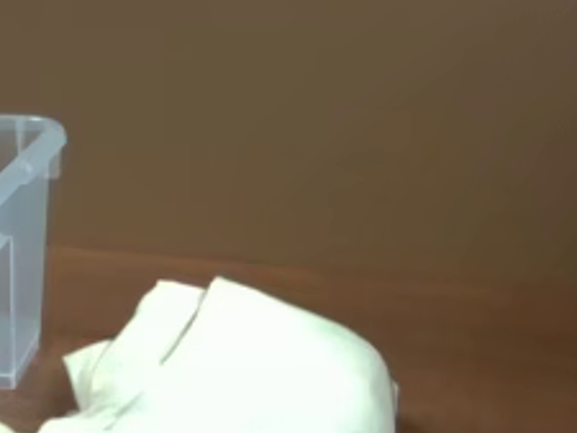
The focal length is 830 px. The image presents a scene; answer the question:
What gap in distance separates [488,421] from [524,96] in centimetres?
22.1

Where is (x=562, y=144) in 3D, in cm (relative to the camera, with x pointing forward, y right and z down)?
(58.5, 17.6, -4.6)

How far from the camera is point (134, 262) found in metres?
0.617

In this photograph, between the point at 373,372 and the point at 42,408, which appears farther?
the point at 42,408

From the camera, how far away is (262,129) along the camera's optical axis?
1.941ft

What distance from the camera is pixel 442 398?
0.481 m

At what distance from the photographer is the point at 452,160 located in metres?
0.593

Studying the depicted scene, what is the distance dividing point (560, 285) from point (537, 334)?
0.073 m

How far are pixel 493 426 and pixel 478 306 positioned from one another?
0.142m

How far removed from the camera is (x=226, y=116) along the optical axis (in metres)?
0.590

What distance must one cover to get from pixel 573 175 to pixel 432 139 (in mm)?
95

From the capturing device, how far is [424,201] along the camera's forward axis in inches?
23.83

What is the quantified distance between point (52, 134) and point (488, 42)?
0.284m

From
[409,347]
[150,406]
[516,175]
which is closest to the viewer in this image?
[150,406]

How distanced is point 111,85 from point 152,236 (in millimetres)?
119

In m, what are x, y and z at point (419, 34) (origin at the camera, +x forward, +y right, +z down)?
(0.562, 0.080, -0.116)

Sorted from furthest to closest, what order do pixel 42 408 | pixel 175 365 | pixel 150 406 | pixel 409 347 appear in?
1. pixel 409 347
2. pixel 42 408
3. pixel 175 365
4. pixel 150 406

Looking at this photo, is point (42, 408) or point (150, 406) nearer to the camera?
point (150, 406)

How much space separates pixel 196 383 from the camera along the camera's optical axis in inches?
14.05

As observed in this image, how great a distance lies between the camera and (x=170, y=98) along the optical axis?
58.7 cm

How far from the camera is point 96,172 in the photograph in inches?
24.05

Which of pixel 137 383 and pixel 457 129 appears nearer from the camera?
pixel 137 383

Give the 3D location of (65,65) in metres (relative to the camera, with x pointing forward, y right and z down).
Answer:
(0.581, -0.159, -0.107)
